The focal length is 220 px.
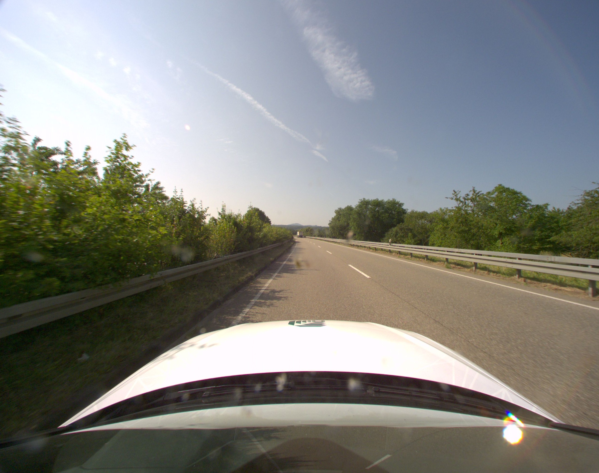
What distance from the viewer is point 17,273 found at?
6.70 feet

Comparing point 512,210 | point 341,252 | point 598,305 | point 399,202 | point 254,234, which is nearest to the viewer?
point 598,305

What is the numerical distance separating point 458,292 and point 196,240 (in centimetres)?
748

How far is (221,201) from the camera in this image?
34.4 feet

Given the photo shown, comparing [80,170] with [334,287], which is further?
[334,287]

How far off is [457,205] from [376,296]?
1337 inches

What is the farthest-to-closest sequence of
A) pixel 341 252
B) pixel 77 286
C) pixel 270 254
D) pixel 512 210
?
pixel 512 210, pixel 341 252, pixel 270 254, pixel 77 286

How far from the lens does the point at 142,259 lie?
350 cm

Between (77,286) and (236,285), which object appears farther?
(236,285)

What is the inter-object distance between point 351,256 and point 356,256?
332mm

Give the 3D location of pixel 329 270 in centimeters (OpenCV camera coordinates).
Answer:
(118, 161, 1028)

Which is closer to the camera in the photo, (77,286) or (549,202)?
(77,286)

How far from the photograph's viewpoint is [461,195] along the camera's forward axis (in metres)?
32.0

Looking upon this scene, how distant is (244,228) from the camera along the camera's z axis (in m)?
10.6

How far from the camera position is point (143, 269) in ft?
12.3

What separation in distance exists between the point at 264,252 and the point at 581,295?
14395 millimetres

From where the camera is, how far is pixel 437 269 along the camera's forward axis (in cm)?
1005

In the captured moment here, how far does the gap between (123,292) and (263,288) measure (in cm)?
363

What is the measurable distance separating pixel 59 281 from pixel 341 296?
198 inches

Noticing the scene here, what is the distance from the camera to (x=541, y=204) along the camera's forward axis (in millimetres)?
33500

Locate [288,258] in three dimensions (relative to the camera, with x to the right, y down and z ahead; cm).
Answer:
(-109, 167, 1616)

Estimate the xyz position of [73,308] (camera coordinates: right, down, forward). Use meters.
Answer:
(-2.92, 0.92, 2.84)

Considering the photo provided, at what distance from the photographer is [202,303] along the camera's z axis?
4.65 m
